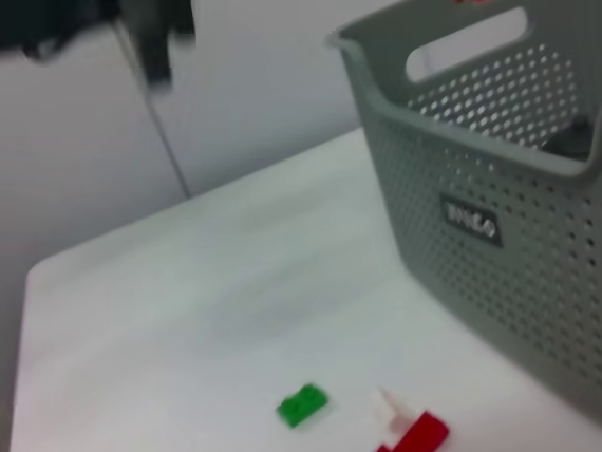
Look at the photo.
**Question:** i wonder if the green block near (298, 407) is wider than 4 centimetres
**Answer:** no

**Question:** What's the real length of the green block near (298, 407), longest dimension? In cm, please. Roughly is fine. Spell it out.
**Answer:** three centimetres

